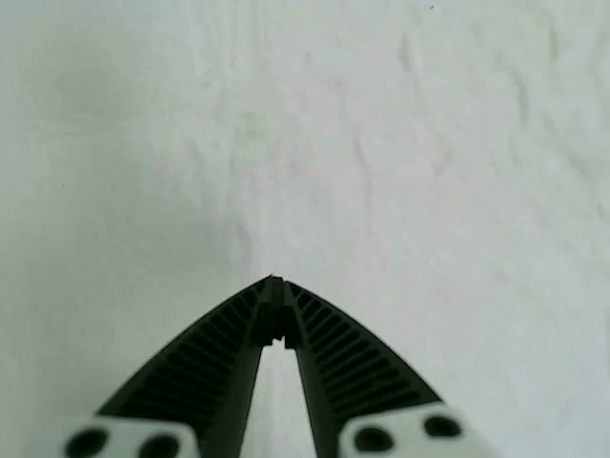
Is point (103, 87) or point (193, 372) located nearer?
point (193, 372)

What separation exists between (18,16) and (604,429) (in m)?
0.311

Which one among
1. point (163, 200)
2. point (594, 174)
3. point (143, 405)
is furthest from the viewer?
point (163, 200)

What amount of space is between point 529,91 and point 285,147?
0.096 meters

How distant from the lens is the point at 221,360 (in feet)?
0.317

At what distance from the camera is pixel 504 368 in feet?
0.540

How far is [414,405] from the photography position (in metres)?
0.082

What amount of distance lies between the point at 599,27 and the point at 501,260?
0.092 m

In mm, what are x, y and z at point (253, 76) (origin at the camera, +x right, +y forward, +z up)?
(-22, 184, 65)

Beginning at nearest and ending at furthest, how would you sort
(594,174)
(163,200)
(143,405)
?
1. (143,405)
2. (594,174)
3. (163,200)

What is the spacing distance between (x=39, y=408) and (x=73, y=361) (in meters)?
0.031

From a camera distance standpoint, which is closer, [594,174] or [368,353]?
[368,353]

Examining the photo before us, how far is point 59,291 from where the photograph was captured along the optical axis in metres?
0.204

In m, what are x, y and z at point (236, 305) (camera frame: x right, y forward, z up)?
(-0.018, 0.118, -0.021)

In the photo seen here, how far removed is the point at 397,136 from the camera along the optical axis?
0.172 meters

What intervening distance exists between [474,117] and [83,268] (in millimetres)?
182

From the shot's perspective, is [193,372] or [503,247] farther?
[503,247]

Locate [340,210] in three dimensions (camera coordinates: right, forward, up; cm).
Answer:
(1.5, 17.6, 0.8)

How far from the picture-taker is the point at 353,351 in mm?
98

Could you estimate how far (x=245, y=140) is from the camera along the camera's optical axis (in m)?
0.185

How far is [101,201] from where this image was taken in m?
0.199

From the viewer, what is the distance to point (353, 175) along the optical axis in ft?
0.575

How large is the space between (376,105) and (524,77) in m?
0.055
